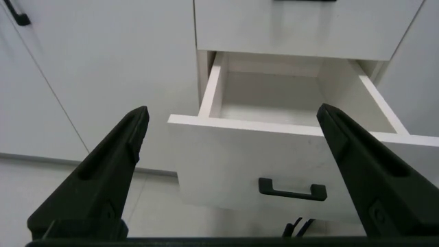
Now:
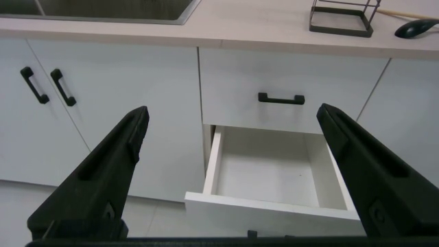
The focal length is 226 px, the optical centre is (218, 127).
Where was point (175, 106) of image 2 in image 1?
[160, 21]
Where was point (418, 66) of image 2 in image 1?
out of view
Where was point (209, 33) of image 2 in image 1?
out of view
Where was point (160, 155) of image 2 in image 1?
[145, 103]
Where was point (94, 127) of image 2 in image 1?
[59, 63]
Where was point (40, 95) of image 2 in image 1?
out of view
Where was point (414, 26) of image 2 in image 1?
out of view
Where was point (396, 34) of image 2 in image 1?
out of view
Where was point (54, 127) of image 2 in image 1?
[10, 66]
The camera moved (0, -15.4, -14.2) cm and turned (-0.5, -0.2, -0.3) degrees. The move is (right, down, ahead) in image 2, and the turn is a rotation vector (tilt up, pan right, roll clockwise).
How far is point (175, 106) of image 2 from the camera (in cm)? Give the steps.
Same point in image 1: (160, 21)
Lens distortion: small
Without the rotation = (160, 21) rotated by (0.5, 0.2, 0.3) degrees = (161, 18)
Parallax in y = 18 - 106 = -88 px
Pixels from centre = 18 - 127 = -109 px
Depth = (focal length * move down - pixels from centre * move ahead) / parallax = (226 * (-15.4) - (-109) * (-14.2)) / (-88) = (-3480.4 - 1547.8) / (-88) = -5028.2 / (-88) = 57.1 cm
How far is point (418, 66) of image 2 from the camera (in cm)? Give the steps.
Same point in image 1: out of view, so can't triangulate
Depth by eye ≈ 43.2 cm
